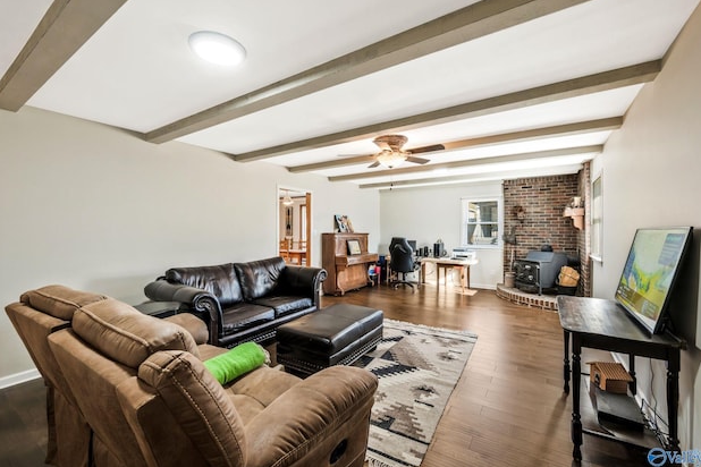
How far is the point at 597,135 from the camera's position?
332cm

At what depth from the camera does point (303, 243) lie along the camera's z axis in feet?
31.4

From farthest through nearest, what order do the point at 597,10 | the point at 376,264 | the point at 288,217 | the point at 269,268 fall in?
1. the point at 288,217
2. the point at 376,264
3. the point at 269,268
4. the point at 597,10

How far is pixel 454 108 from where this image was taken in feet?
8.40

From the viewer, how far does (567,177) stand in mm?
5611

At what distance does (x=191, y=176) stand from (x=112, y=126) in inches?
36.0

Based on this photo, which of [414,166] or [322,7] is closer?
[322,7]

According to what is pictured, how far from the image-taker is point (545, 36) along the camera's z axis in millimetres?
1625

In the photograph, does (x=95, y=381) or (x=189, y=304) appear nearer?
(x=95, y=381)

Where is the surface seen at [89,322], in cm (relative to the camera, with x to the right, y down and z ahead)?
(-98, 33, 114)

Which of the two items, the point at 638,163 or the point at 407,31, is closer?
the point at 407,31

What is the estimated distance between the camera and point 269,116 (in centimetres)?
288

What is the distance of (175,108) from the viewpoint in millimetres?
2674

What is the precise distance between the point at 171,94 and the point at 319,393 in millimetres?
2481

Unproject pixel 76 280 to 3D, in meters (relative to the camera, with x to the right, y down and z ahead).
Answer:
(-2.64, 0.45, 2.94)

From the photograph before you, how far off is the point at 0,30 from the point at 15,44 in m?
0.15

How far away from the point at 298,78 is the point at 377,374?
248cm

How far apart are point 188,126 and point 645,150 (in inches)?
149

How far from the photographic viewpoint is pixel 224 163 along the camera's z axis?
4246 mm

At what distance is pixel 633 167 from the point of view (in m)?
2.43

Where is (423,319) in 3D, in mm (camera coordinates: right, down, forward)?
(1050, 1227, 4316)

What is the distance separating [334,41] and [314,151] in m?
2.47

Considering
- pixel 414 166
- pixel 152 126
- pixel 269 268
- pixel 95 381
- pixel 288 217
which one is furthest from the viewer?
pixel 288 217
